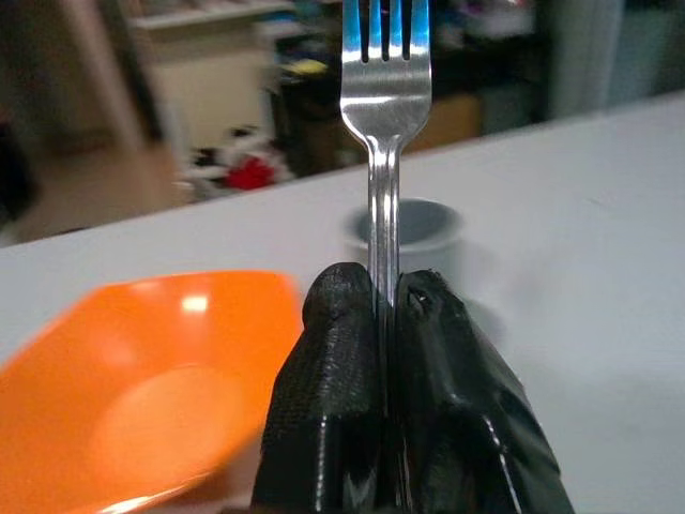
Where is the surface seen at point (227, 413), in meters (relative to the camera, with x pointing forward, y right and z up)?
(0.286, -0.076, -0.101)

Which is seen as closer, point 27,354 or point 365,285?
point 365,285

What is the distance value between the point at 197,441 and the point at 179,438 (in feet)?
0.044

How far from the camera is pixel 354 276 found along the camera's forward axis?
0.308 ft

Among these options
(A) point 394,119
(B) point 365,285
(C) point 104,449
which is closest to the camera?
(B) point 365,285

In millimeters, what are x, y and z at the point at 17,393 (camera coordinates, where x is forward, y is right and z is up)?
(270, -201, -83)

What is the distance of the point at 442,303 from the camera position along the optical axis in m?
0.079

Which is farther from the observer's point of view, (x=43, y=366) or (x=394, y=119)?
(x=43, y=366)

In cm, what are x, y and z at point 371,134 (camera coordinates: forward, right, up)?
(11.5, 0.7, 3.3)

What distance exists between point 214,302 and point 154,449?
0.104 metres

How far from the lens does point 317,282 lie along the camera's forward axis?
0.316ft

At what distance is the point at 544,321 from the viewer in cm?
33.3

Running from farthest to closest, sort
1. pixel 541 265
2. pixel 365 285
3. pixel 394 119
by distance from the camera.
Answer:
1. pixel 541 265
2. pixel 394 119
3. pixel 365 285

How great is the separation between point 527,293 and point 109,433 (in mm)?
326

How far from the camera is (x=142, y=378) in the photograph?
0.317 metres

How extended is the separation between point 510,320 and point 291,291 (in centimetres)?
17.1

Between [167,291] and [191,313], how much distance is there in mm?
25

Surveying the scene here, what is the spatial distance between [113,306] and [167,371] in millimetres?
62

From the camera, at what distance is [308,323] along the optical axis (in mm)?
80

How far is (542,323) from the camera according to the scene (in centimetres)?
33.1

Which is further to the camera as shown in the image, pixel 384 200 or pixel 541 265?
pixel 541 265

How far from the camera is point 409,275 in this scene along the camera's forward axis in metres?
0.091

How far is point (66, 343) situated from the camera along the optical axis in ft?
1.000
